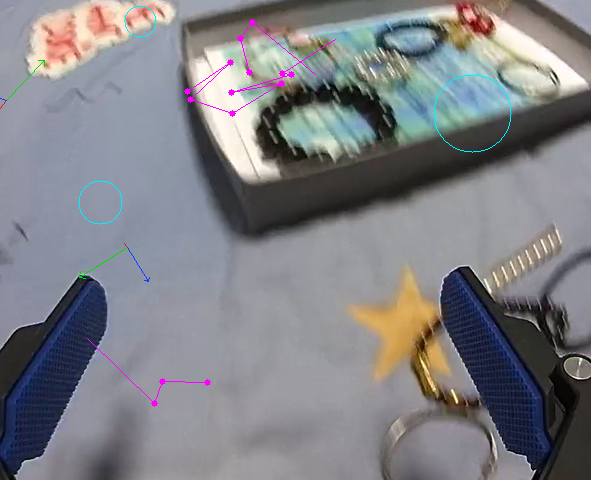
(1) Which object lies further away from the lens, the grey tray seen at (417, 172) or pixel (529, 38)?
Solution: pixel (529, 38)
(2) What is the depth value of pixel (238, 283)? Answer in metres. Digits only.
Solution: 0.195
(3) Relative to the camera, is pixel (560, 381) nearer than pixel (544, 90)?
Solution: yes
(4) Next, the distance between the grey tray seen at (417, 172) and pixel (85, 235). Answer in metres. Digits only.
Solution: 0.173
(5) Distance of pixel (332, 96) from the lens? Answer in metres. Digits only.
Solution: 0.271
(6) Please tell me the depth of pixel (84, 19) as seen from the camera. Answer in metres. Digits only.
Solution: 0.367
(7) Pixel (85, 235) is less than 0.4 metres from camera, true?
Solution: yes
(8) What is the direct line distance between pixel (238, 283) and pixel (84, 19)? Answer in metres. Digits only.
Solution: 0.344
